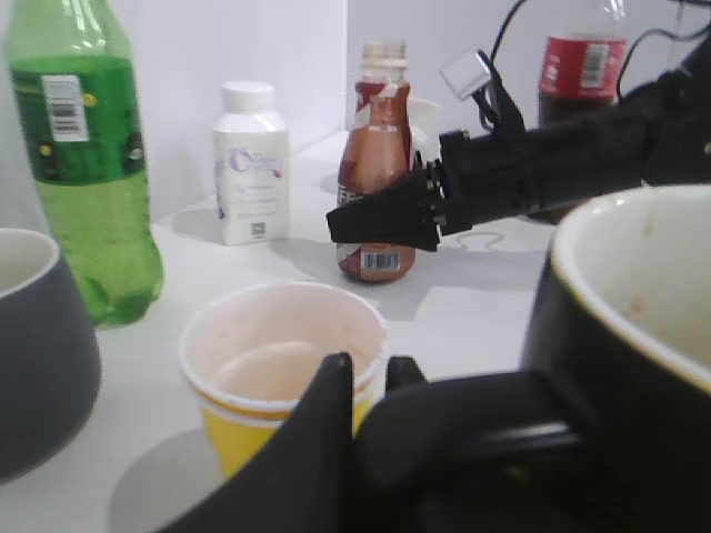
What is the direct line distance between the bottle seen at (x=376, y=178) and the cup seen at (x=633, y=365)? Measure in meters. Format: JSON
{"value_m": 0.302}
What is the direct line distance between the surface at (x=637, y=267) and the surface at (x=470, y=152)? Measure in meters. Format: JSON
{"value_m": 0.250}
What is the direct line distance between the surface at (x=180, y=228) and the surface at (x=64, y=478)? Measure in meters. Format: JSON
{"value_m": 0.266}
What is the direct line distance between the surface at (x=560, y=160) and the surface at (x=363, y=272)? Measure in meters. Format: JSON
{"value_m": 0.146}
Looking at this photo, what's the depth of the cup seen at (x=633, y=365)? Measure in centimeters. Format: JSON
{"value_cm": 6.1}
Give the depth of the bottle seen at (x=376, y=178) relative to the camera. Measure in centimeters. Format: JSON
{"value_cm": 35.7}
